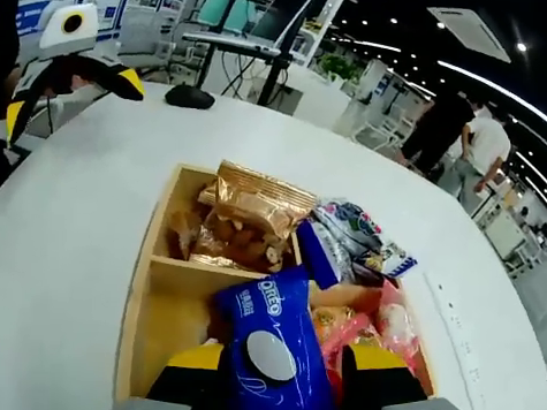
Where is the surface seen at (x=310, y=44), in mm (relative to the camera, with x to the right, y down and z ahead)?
(475, -2321, 2890)

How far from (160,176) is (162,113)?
196 mm

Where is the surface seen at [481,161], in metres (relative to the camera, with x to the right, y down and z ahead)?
(2.108, -0.539, 1.785)

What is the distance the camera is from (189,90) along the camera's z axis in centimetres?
42.2

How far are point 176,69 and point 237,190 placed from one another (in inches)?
159.21

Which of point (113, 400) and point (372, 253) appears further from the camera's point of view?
point (372, 253)

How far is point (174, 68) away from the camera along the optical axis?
3.15 metres

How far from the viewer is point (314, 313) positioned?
0.489ft

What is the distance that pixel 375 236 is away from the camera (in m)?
0.17

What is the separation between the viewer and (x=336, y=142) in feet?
1.93

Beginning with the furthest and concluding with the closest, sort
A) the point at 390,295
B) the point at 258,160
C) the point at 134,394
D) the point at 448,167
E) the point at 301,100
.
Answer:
1. the point at 448,167
2. the point at 301,100
3. the point at 258,160
4. the point at 390,295
5. the point at 134,394

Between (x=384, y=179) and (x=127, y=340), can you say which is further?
(x=384, y=179)

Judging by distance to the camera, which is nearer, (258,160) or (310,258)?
(310,258)

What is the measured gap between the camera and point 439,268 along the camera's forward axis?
32.8 cm

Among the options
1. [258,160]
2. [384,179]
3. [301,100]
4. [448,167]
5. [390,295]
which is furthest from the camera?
[448,167]

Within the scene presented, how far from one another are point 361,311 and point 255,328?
10.0cm

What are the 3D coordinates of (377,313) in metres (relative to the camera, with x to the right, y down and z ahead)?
(0.075, 0.077, 0.151)

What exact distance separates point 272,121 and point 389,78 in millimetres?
5519

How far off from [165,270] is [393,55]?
628.7 centimetres

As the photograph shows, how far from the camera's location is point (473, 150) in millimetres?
1832

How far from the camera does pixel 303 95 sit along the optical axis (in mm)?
1801

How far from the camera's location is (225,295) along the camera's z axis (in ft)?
0.45

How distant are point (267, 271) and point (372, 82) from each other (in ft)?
18.95
